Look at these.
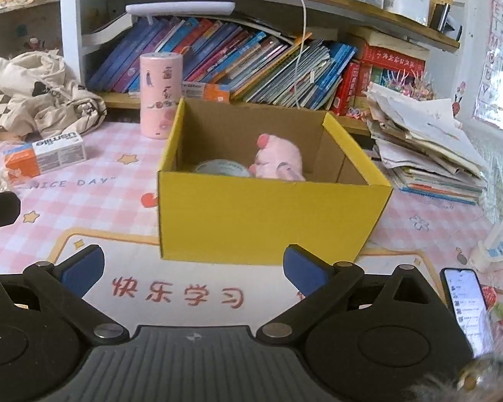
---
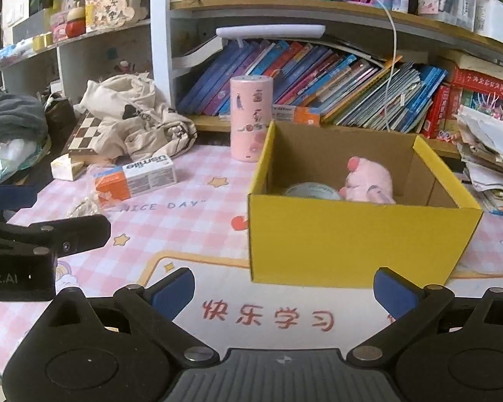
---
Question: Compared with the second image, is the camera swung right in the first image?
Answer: yes

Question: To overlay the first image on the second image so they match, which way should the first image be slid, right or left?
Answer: right

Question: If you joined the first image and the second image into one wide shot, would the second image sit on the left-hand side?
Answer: yes

